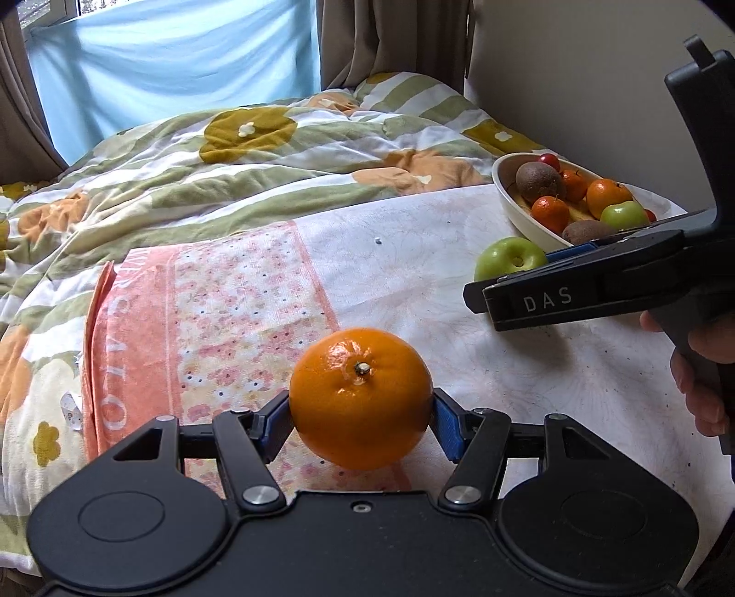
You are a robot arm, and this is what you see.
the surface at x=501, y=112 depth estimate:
108 cm.
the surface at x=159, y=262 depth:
26 cm.
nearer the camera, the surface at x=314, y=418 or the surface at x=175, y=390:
The surface at x=314, y=418.
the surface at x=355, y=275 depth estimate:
24 cm.
